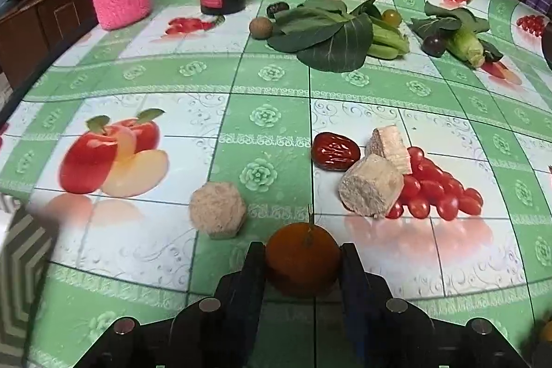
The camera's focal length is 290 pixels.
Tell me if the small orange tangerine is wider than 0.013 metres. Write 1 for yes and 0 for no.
1

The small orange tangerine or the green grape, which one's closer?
The small orange tangerine, by the look of it.

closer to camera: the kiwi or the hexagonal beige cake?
Going with the hexagonal beige cake.

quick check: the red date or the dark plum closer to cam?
The red date sits closer.

